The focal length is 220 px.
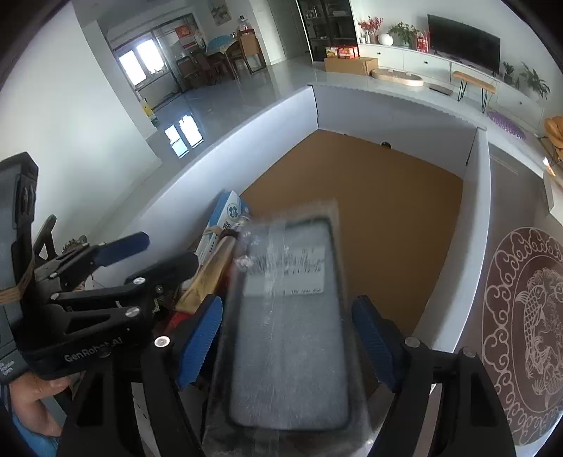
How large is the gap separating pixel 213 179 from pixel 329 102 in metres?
0.249

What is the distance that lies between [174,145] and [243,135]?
2346mm

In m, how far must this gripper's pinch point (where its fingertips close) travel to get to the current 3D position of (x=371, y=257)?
0.138

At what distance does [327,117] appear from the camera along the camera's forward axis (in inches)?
14.12

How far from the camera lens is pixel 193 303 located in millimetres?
134

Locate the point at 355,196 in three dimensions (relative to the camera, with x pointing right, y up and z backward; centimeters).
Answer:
(9.6, 6.0, -27.9)

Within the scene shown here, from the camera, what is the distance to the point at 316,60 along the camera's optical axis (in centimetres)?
238.6

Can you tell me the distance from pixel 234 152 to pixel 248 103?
2.253m

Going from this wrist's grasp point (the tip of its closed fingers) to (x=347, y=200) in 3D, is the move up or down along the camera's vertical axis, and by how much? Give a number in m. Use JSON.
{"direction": "up", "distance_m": 0.090}

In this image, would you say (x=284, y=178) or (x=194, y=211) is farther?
(x=284, y=178)

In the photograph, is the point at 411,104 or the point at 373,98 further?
the point at 373,98

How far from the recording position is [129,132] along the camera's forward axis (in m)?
1.349

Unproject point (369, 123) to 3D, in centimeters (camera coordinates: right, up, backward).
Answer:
(14.9, 20.6, -31.8)

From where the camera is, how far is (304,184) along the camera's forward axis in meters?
0.314

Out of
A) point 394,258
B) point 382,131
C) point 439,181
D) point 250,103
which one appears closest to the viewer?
point 394,258

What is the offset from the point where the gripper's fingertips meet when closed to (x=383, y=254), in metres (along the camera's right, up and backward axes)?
(0.109, 0.021, -0.096)

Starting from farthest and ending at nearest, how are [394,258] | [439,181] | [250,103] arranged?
[250,103]
[439,181]
[394,258]

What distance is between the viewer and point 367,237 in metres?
0.242

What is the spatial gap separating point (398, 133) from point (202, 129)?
225.0 centimetres

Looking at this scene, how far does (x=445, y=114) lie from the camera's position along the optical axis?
0.209m

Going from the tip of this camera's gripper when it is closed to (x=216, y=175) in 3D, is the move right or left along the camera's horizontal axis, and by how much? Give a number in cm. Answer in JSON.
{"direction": "left", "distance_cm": 9.6}

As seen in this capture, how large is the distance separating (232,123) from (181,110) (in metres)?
1.781

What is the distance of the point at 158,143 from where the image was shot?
227.2 cm

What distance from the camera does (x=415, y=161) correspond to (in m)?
0.289

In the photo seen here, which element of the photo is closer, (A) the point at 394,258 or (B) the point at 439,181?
(A) the point at 394,258

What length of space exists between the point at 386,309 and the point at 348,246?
0.276 ft

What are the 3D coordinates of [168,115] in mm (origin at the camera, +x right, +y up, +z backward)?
(-2022, 2171, -2889)
